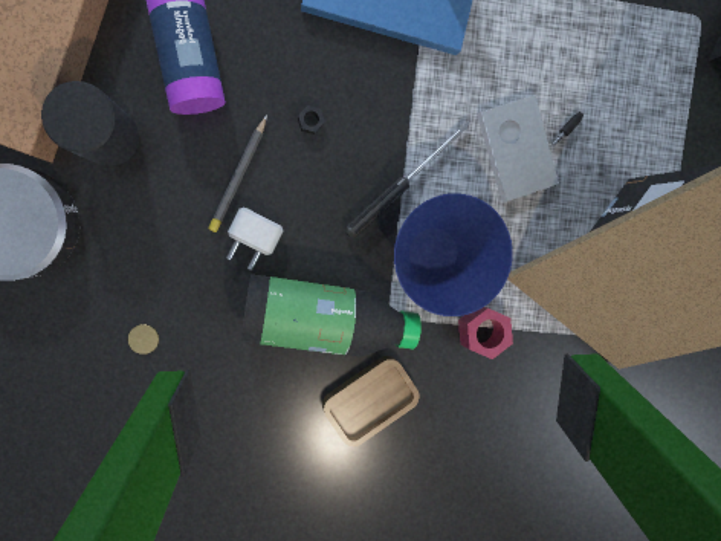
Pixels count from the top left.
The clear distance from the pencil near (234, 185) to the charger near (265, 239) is 1 centimetre.
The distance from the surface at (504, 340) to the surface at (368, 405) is 13 centimetres.
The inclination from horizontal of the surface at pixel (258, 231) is 0°.
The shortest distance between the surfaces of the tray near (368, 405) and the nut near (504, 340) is 5 centimetres.
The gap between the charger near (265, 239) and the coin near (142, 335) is 8 centimetres.
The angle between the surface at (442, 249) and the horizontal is 0°.
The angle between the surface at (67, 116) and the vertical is 90°.
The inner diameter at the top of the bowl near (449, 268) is 9 centimetres.
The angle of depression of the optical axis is 78°.
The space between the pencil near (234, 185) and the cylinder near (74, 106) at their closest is 8 centimetres.
